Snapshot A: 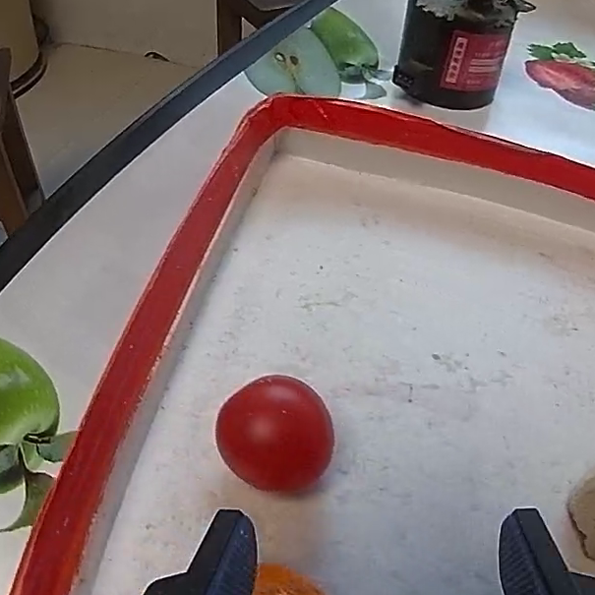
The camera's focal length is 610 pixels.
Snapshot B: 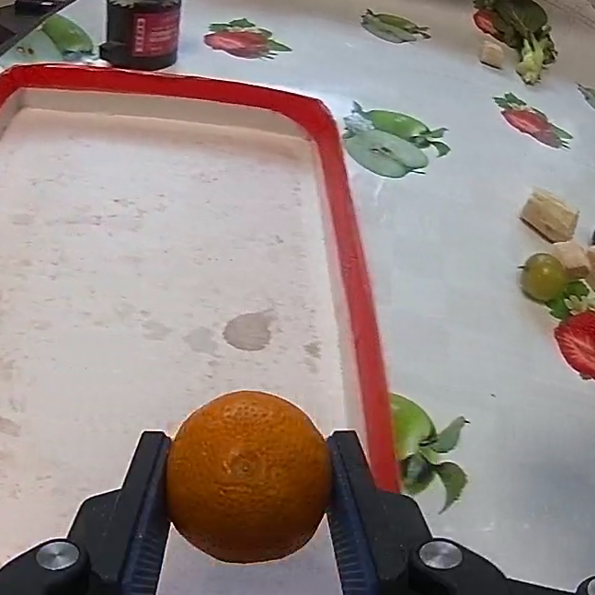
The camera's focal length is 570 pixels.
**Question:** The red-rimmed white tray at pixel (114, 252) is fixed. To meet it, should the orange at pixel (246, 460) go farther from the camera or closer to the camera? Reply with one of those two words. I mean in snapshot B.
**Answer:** farther

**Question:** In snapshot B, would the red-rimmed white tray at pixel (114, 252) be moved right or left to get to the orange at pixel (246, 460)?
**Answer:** right

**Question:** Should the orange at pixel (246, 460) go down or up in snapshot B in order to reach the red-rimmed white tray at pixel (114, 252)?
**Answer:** up

